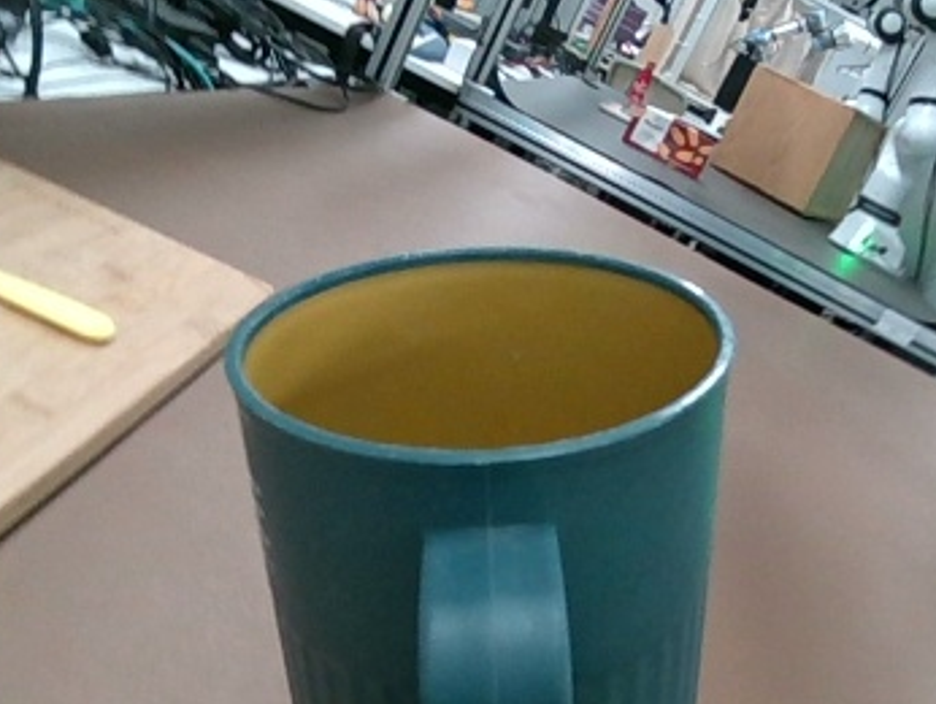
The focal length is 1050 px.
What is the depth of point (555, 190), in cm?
147.5
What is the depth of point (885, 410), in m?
1.254
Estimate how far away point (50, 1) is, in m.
0.965
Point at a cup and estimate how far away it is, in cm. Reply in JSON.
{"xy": [485, 429], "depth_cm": 20.1}
